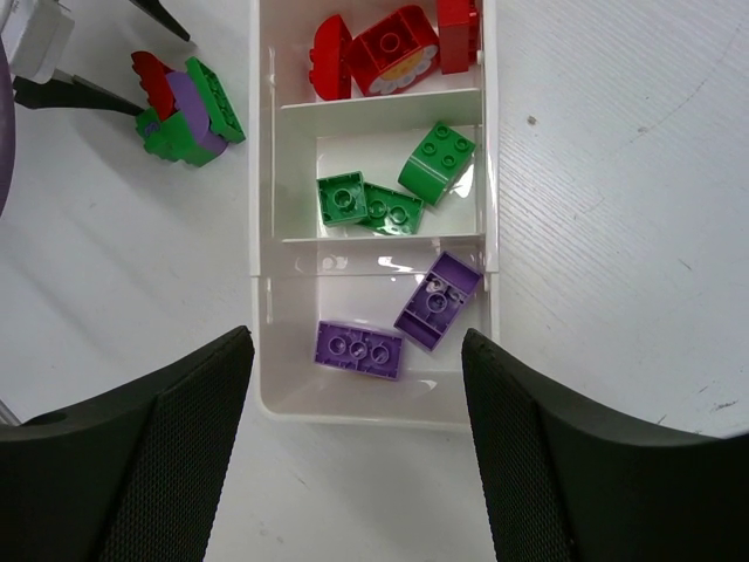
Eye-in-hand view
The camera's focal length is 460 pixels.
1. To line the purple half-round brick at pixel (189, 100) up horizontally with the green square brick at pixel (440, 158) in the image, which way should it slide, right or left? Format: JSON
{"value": "right"}
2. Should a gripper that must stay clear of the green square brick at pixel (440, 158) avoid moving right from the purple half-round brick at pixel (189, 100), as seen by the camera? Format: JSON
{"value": "yes"}
